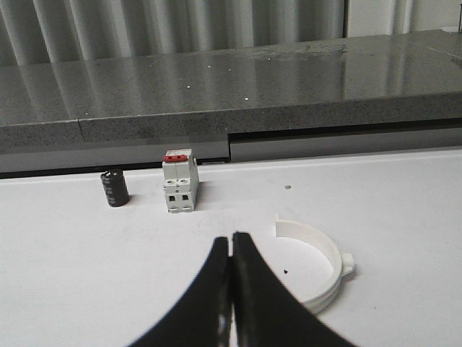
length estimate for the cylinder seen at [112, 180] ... 5 centimeters
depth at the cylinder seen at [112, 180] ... 49 centimeters
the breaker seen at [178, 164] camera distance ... 46 centimeters
